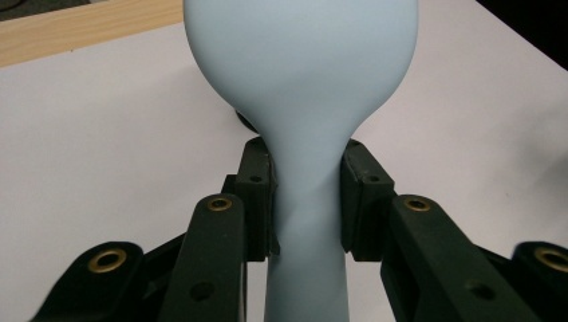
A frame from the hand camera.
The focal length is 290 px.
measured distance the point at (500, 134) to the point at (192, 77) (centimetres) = 37
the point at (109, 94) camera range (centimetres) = 29
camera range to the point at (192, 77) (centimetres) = 32
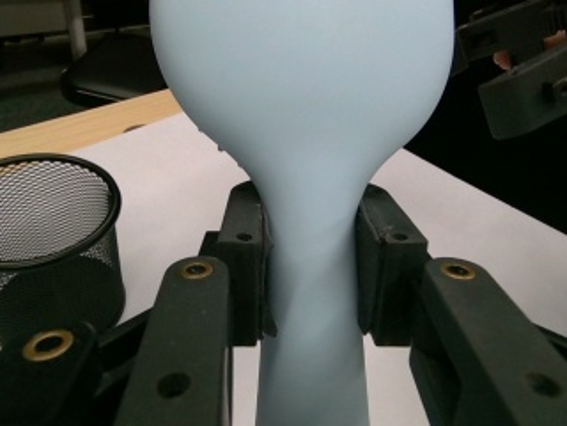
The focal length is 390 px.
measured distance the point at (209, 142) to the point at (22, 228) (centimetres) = 24
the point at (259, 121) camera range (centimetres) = 8
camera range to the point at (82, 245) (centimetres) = 19
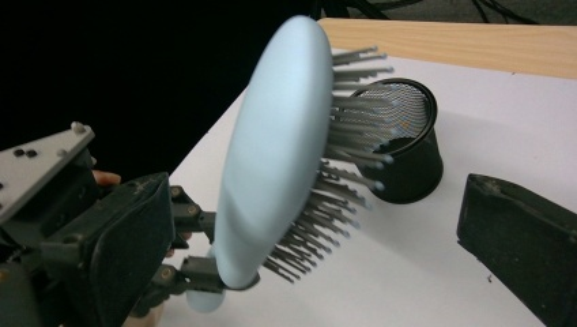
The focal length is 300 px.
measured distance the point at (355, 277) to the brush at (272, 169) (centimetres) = 24
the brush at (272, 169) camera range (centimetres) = 9
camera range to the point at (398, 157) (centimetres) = 24
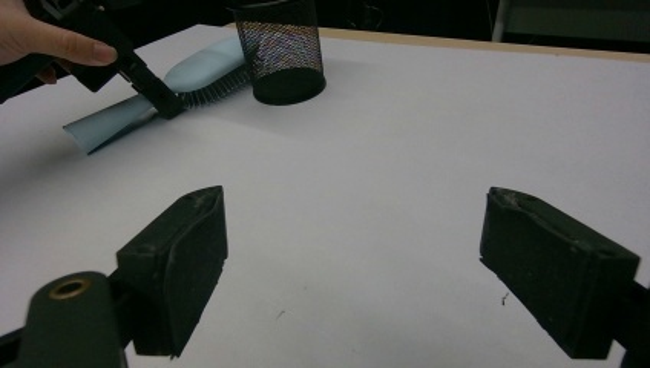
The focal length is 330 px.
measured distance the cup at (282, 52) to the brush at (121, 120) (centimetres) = 17
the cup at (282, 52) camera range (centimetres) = 31
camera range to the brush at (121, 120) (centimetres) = 33
